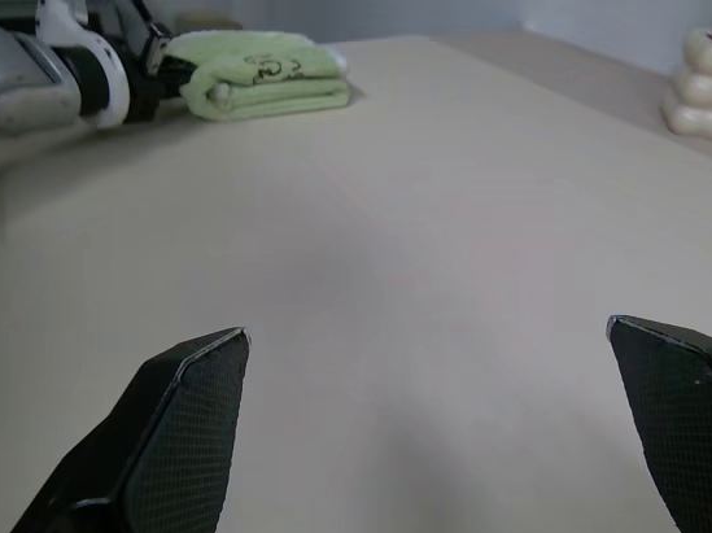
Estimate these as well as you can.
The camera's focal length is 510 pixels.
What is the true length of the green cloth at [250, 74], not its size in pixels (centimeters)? About 14.0cm
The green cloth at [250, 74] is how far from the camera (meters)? About 0.445m
